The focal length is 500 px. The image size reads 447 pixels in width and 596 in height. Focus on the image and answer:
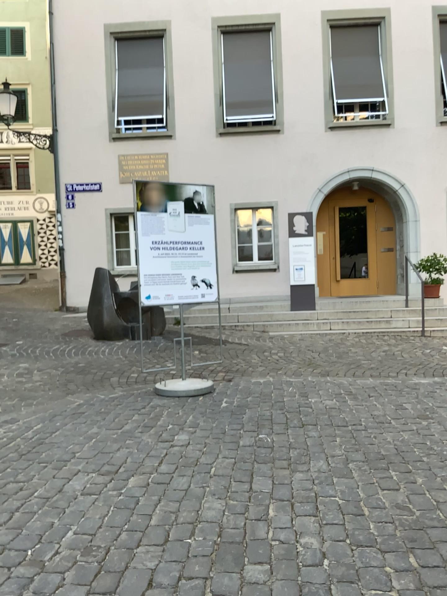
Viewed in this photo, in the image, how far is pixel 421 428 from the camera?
12.0 ft

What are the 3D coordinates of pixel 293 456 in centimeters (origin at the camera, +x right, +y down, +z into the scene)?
(45, 105, 319)

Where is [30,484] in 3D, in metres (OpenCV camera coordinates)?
(-1.09, 1.09, 2.84)

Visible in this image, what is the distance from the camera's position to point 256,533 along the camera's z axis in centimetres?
230

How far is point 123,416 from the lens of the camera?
13.4ft

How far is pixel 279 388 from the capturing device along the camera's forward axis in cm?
487

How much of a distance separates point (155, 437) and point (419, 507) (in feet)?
5.95

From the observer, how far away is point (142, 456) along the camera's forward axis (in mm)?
3223

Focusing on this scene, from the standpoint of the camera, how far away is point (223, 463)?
3096mm

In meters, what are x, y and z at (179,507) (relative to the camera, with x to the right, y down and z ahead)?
(-0.22, 1.10, 2.55)

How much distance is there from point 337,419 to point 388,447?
65cm

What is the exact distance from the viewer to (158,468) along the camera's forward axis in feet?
9.96

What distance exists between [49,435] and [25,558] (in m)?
1.55

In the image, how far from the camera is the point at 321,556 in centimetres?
211

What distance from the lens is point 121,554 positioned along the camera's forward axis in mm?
2166
